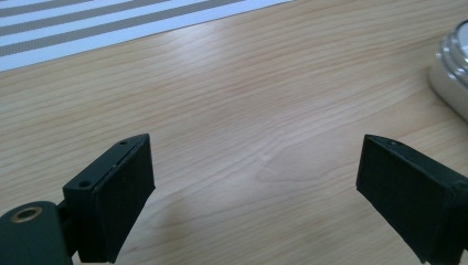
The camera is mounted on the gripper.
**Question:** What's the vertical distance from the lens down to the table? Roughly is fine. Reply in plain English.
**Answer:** It's 12 centimetres up.

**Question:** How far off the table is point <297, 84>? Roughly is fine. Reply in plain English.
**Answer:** Its height is 0 centimetres.

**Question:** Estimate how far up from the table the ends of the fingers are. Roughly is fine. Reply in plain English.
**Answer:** I'd estimate 2 centimetres.

